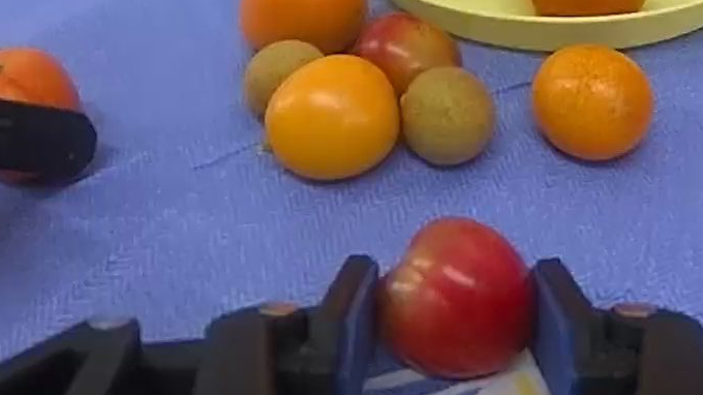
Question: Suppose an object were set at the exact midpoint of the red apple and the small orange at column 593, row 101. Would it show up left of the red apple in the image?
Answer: No

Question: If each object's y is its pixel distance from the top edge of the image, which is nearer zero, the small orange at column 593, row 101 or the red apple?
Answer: The small orange

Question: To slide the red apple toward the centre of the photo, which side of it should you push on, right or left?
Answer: Right

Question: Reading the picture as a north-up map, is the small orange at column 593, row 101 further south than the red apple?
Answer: No

